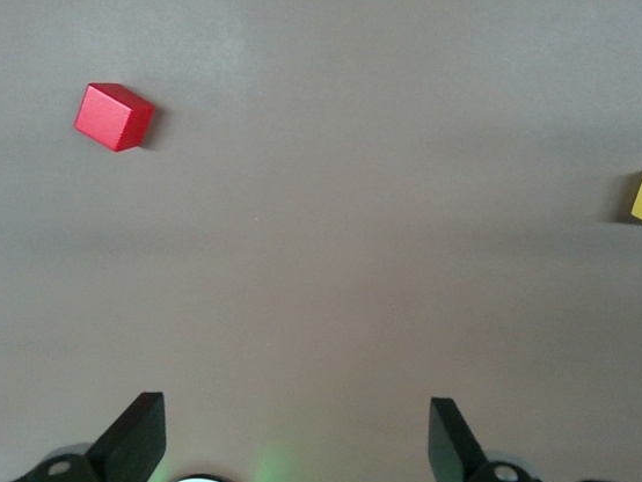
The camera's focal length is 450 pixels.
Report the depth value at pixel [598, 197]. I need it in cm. I'd say 48.0 centimetres.
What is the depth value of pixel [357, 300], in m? About 0.541 metres.
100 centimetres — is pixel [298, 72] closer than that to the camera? Yes
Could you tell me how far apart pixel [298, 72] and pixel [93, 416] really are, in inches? Around 21.6 inches, point to point.
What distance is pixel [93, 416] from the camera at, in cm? Around 63.5 centimetres.
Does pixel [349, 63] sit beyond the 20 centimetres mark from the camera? Yes
